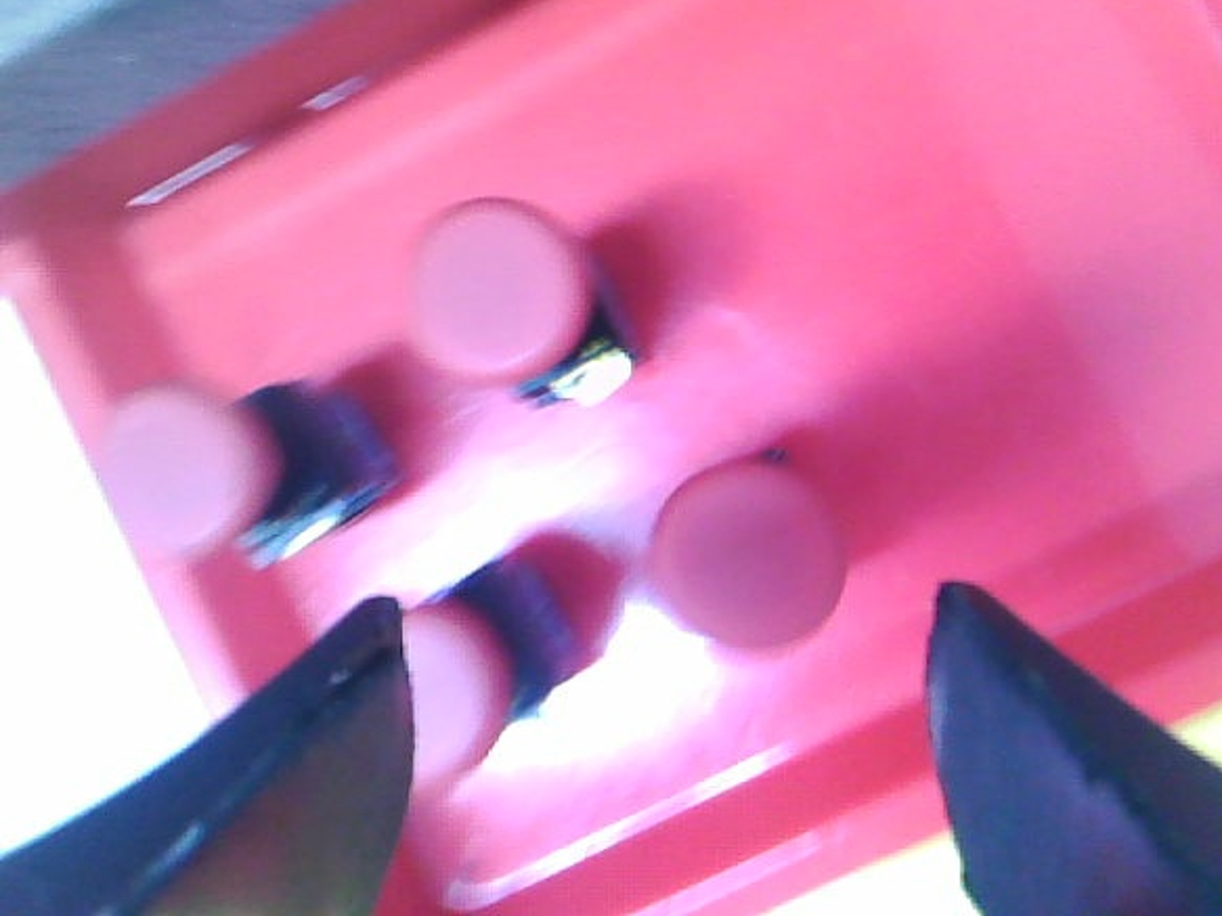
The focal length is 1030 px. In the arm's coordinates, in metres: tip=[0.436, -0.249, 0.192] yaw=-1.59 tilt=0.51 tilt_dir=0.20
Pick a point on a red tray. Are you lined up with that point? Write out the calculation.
Red tray: pixel (952, 202)
Going straight down, the gripper lands at: (739, 612)
Offset right in the picture ≈ 0.054 m
Offset up in the picture ≈ 0.099 m
Picture right, in the arm's axes = (cos(yaw), sin(yaw)) = (cos(-1.59), sin(-1.59)) = (-0.019, -1.000)
Picture up, in the arm's axes = (-sin(yaw), cos(yaw)) = (1.000, -0.019)
Move = offset right × picture right + offset up × picture up = 0.054 × (-0.019, -1.000) + 0.099 × (1.000, -0.019) = (0.098, -0.056) m
Goal = tip + move = (0.436, -0.249) + (0.098, -0.056) = (0.534, -0.305) m
Length of the move = √(0.098² + (-0.056)²) = 0.113 m
Lined up (within 0.02 m)? 0.113 ≥ 0.02, so no
